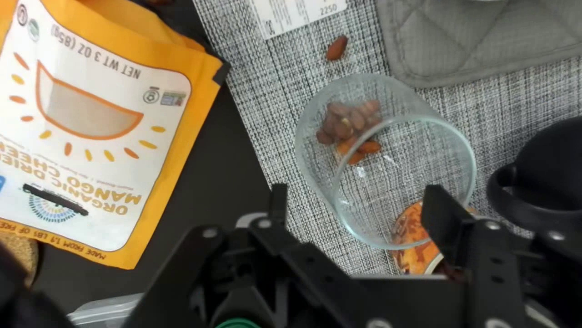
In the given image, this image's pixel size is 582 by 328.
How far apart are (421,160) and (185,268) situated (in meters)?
0.230

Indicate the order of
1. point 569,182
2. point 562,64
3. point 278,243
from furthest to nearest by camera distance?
point 562,64 > point 569,182 > point 278,243

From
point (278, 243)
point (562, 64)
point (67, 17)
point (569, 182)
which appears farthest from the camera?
point (562, 64)

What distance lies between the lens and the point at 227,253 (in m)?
0.112

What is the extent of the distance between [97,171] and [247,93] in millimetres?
114

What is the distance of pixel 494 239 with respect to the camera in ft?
0.364

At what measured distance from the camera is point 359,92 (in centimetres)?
24.1

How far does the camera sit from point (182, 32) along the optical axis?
220 millimetres

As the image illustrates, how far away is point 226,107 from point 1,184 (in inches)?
6.56

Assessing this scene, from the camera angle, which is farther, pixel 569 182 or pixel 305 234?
pixel 305 234

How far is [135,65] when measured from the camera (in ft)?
0.586

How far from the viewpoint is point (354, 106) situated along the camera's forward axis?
24.1 cm

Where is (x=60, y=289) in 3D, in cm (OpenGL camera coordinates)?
(-19.4, -10.3, -27.9)

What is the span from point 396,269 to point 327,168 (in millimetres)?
133

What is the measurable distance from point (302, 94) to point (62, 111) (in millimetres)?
151

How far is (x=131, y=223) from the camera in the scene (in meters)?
0.262

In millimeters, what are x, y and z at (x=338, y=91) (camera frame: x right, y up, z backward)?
(33, 54, -242)

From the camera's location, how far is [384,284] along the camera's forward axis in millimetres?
93

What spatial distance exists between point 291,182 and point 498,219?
0.198m

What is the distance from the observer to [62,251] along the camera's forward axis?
0.874ft

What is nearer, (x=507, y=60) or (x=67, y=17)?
(x=67, y=17)

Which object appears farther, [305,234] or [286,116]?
[305,234]

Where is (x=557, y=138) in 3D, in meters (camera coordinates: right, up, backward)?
(0.198, 0.020, -0.250)
